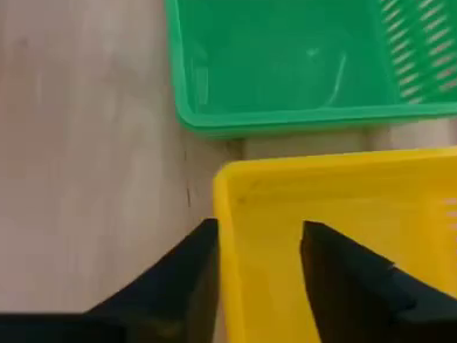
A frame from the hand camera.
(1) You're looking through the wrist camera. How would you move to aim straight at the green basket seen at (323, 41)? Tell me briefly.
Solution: Move 49 mm right and 46 mm up.
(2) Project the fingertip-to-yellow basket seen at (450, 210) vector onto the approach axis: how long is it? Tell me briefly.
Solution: 99 mm more.
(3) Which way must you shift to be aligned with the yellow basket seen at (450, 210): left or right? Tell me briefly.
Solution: Right, judging by the image.
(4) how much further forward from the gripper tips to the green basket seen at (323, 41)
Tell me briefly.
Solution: Still 157 mm.
